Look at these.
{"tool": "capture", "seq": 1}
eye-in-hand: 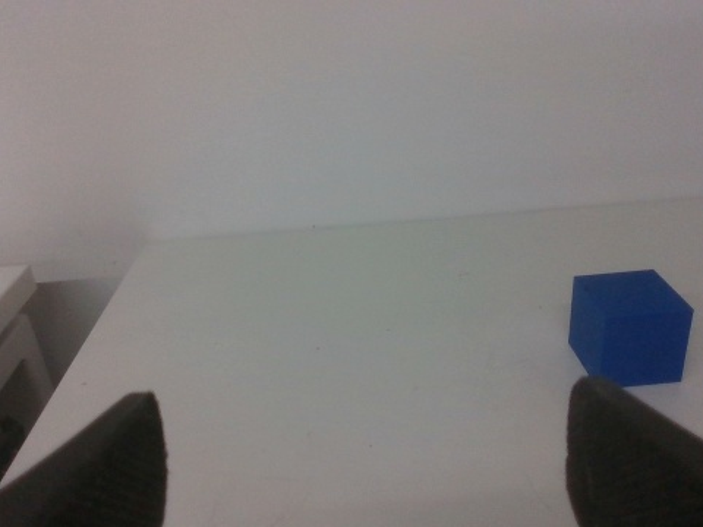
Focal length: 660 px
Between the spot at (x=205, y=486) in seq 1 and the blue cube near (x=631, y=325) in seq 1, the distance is 251 millimetres.
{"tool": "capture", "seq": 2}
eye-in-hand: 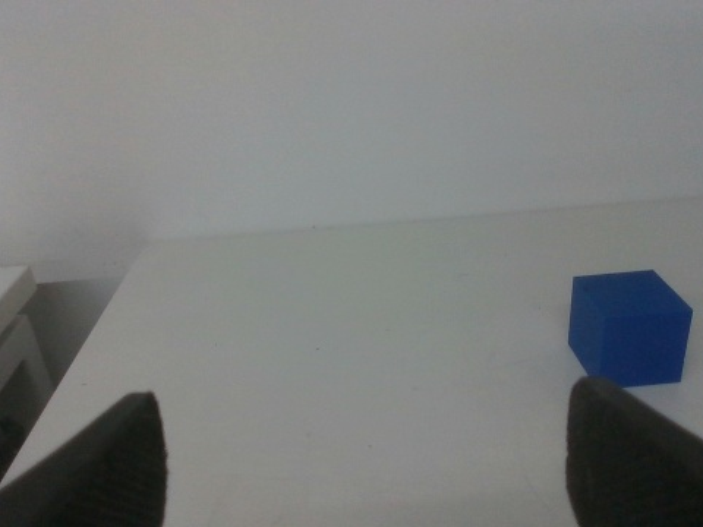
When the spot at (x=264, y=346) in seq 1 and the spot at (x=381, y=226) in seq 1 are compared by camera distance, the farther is the spot at (x=381, y=226) in seq 1.
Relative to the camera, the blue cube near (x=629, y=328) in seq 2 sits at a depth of 375 millimetres.
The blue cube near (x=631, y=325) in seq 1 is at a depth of 376 millimetres.
